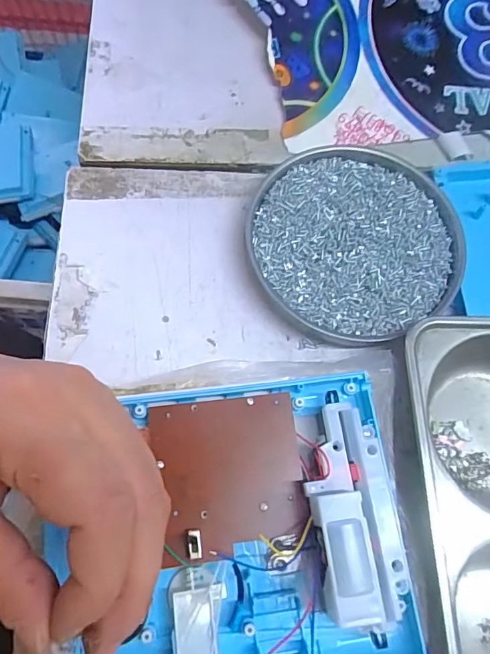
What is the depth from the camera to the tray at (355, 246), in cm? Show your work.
Edges: (245, 246), (466, 246)
Physical span parallel to the image plane ~ 14.3 cm
Span in the image = 466 - 245 = 221 px
Focal length ~ 490 px
Depth = focal length * physical span / span in the image = 490 * 14.3 / 221 = 31.7 cm
